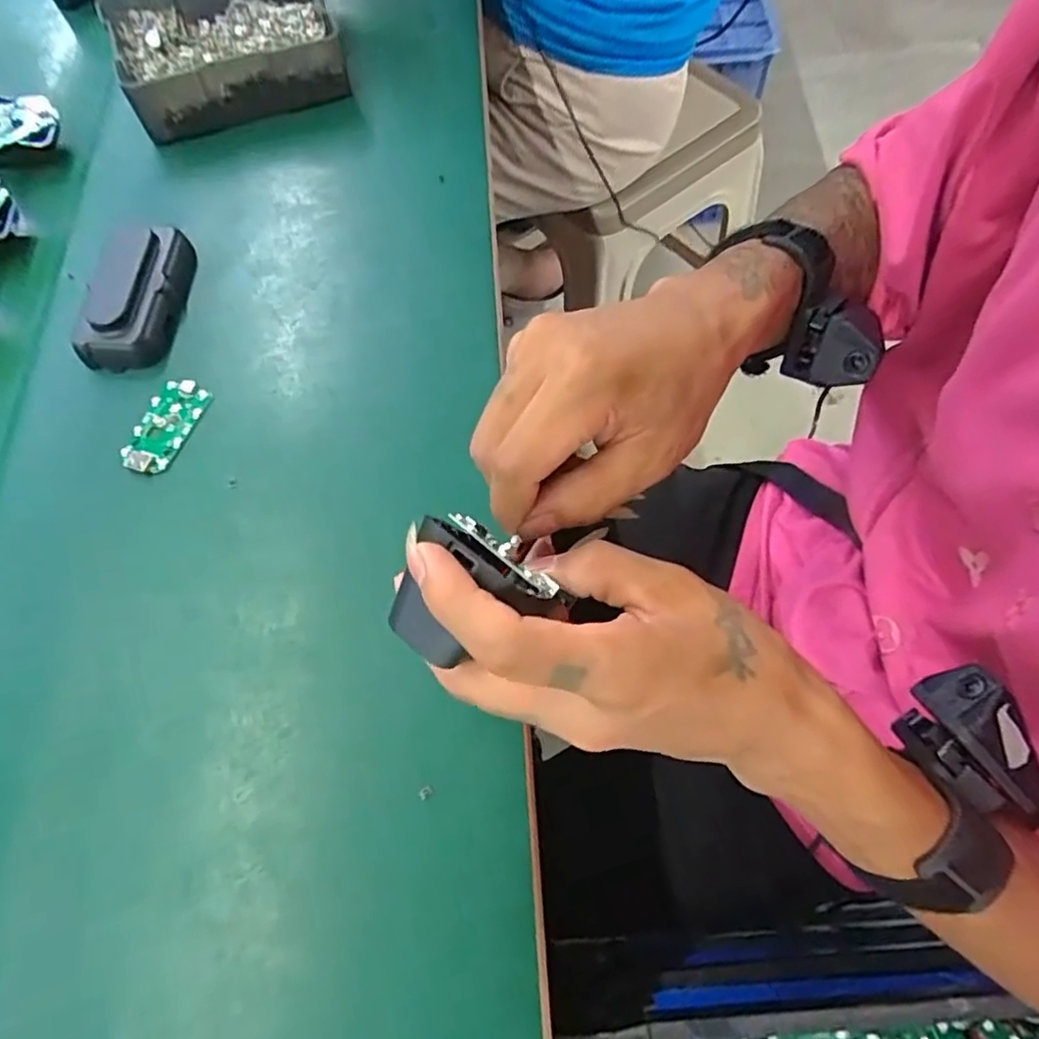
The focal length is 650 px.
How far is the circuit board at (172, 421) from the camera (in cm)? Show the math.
Endpoints: (194, 380), (134, 473)
Real size ≈ 6.6 cm
Size in pixels = √((194 − 134)² + (473 − 380)²) = 111 px
Depth = focal length × real size ÷ size in pixels = 650 × 6.6 ÷ 111 = 38.6 cm
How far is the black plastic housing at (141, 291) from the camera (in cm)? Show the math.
Endpoints: (159, 226), (113, 373)
Real size ≈ 10.0 cm
Size in pixels = √((159 − 113)² + (373 − 226)²) = 154 px
Depth = focal length × real size ÷ size in pixels = 650 × 10.0 ÷ 154 = 42.2 cm
